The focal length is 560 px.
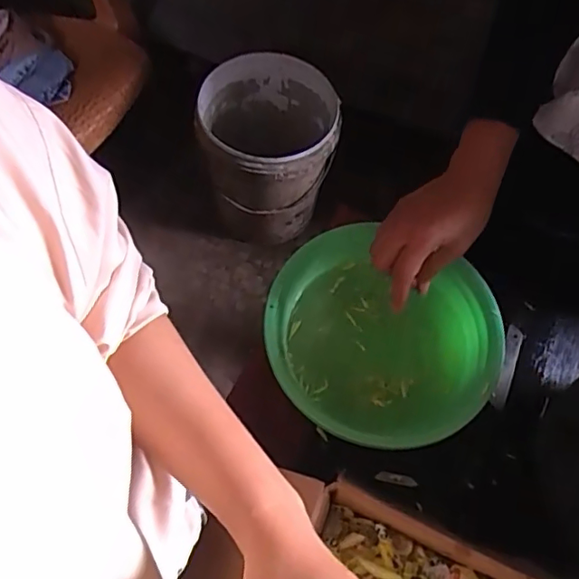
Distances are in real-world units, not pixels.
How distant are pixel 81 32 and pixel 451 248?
116.3 centimetres

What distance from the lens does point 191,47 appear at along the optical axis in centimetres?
140.8

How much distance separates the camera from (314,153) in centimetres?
115.3

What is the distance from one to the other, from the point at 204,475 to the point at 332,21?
1.209 metres

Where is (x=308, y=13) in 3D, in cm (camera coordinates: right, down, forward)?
(4.2, -62.8, 128.1)

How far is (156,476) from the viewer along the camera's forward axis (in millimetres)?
371

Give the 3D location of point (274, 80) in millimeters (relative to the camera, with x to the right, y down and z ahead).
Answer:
(-34, -479, 1294)

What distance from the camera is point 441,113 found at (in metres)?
1.409

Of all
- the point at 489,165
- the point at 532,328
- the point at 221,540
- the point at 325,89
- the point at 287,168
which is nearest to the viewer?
the point at 221,540

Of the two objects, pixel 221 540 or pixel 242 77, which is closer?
pixel 221 540

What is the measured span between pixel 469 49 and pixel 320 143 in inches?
15.83

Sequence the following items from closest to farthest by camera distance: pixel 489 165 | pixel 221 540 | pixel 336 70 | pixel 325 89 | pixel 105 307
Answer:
pixel 105 307
pixel 221 540
pixel 489 165
pixel 325 89
pixel 336 70

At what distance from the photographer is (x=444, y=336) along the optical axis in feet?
1.936

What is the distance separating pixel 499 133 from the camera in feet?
1.666

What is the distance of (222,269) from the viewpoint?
4.716 ft

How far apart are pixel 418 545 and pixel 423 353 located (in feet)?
0.629

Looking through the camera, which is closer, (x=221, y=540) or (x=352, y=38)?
(x=221, y=540)

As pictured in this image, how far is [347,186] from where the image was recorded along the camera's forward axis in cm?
167.8

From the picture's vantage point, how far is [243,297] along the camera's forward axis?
1.397 meters

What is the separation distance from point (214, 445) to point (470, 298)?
14.52 inches

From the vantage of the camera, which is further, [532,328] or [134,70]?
[134,70]

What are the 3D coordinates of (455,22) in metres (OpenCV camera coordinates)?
(0.347, -0.559, 1.179)

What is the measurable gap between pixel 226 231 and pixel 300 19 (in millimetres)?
523
